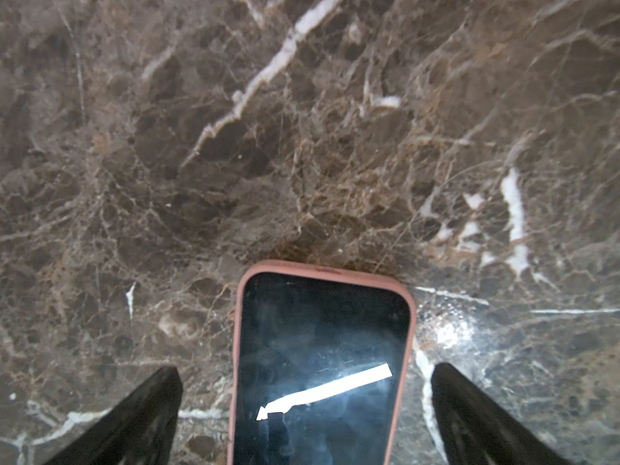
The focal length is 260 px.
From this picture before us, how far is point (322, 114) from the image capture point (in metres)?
0.101

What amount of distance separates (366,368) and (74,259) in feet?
0.479

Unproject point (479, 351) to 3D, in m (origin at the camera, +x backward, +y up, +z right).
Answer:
(-0.115, -0.048, 0.074)

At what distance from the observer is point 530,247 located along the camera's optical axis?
10.4 cm

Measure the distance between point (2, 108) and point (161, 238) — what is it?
8.8 centimetres

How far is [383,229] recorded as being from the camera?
10.8 centimetres

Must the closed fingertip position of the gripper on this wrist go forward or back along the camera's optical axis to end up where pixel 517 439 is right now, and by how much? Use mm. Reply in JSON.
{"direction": "back", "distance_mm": 32}

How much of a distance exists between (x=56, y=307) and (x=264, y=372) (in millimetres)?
112

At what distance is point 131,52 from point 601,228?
0.194 meters

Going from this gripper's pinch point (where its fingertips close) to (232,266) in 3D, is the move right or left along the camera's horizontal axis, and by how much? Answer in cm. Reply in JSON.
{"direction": "left", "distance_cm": 3.3}

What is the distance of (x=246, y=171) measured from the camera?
10.8 centimetres

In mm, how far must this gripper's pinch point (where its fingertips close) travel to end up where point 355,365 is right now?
29

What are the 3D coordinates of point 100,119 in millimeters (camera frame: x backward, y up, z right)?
(-110, 46, -90)

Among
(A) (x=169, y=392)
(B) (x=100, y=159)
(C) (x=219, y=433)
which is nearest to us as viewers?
(A) (x=169, y=392)

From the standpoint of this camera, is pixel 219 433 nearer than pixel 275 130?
No

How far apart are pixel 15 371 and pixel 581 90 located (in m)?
0.289

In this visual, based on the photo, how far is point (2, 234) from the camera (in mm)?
126

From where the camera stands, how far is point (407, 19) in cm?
9.2

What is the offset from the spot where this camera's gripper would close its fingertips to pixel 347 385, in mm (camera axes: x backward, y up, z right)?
(-21, -14, 19)

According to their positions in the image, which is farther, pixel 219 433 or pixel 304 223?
pixel 219 433

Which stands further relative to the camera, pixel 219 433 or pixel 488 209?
pixel 219 433

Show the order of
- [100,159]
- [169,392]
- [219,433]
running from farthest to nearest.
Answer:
[219,433], [100,159], [169,392]

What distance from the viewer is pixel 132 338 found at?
0.429 feet

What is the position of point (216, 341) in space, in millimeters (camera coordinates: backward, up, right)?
(-126, -49, -46)

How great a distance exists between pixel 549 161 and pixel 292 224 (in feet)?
0.326

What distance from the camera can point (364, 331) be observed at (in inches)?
4.32

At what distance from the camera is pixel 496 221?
10.3 cm
